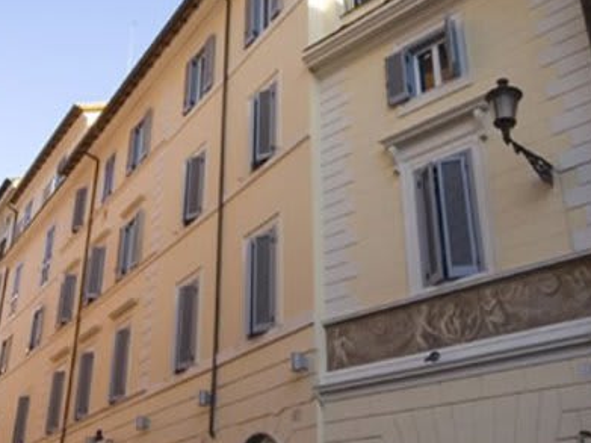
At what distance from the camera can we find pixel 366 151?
11.1m

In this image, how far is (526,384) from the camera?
27.3 feet

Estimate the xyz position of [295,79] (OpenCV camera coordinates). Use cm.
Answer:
(0, -232, 1292)

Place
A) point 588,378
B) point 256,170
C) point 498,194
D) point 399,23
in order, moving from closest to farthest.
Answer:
point 588,378, point 498,194, point 399,23, point 256,170

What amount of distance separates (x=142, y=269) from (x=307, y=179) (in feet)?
22.0

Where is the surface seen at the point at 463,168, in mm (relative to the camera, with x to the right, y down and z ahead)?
(2014, -640, 9652)

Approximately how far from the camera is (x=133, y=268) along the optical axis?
1782 cm

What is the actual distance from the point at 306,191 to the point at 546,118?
3805 millimetres

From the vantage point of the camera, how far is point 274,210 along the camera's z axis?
12.5m

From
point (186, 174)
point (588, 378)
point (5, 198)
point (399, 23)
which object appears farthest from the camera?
point (5, 198)

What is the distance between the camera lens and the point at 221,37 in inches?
638

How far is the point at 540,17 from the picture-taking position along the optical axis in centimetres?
974

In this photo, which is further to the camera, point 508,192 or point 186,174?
point 186,174

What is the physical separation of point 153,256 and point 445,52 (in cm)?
849

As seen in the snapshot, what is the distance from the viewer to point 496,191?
30.5 ft

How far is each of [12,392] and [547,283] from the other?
20.5 metres

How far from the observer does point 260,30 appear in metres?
14.7

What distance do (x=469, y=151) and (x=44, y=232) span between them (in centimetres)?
2010

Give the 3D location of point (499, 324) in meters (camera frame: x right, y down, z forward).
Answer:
(2.19, 1.10, 8.73)

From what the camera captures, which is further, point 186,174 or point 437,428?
point 186,174

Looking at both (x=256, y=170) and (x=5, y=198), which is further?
(x=5, y=198)

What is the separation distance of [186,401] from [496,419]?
21.8 ft

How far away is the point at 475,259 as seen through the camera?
30.2 ft
